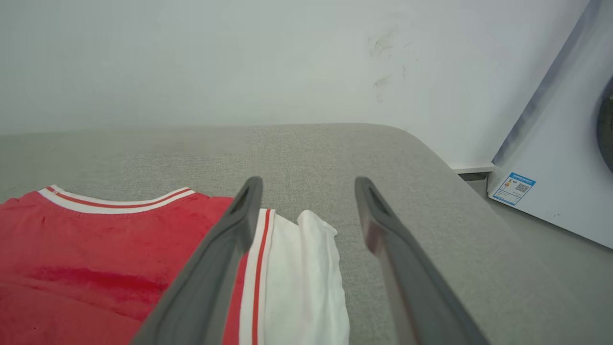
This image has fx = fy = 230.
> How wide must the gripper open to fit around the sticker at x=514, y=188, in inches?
Approx. 4.2in.
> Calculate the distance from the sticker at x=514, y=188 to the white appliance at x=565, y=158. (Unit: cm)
Approx. 15.6cm.
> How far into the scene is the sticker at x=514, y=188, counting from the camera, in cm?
Approx. 73.2cm.
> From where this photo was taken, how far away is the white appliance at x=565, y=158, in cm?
Approx. 61.5cm.
